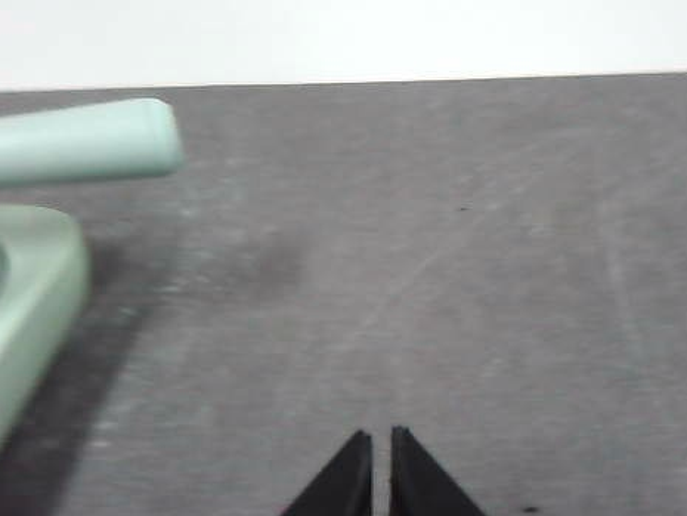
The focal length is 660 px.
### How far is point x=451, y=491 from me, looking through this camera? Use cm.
9.4 cm

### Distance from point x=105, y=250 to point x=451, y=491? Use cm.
37.0 cm

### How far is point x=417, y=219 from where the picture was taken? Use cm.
44.2 cm

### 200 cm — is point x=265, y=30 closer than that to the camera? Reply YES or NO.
YES

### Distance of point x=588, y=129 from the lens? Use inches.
22.3 in

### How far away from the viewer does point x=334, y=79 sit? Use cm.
69.9 cm

